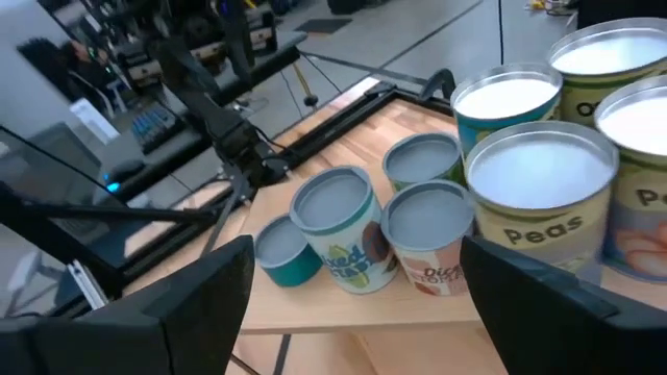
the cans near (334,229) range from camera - 9 inches
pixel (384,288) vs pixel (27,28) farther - pixel (27,28)
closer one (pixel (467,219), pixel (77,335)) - pixel (77,335)
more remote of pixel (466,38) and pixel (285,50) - pixel (466,38)
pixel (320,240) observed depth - 9 inches
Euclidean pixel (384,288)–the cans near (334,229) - 3 inches
